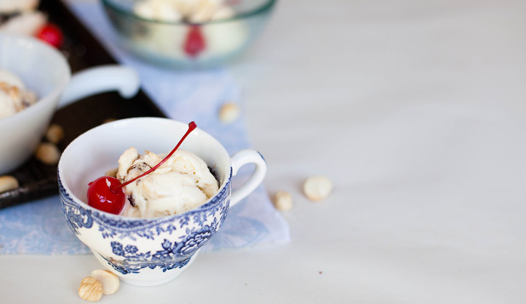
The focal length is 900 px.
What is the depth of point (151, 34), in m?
0.683
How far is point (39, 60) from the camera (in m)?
0.594
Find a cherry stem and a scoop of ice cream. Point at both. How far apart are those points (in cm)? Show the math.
Cherry stem: pixel (161, 162), depth ≈ 47.1 cm
Scoop of ice cream: pixel (164, 183), depth ≈ 46.1 cm
Offset across the image ≈ 1.1 cm
Depth offset = 47.1 - 46.1 = 1.0 cm
Distance = sqrt(offset across the image^2 + depth offset^2) = sqrt(1.1^2 + 1.0^2) = 1.5 cm
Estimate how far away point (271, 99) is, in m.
0.691
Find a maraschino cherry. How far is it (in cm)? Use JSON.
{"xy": [113, 187], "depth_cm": 46.2}
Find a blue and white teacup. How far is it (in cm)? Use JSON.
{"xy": [150, 235], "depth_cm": 44.1}
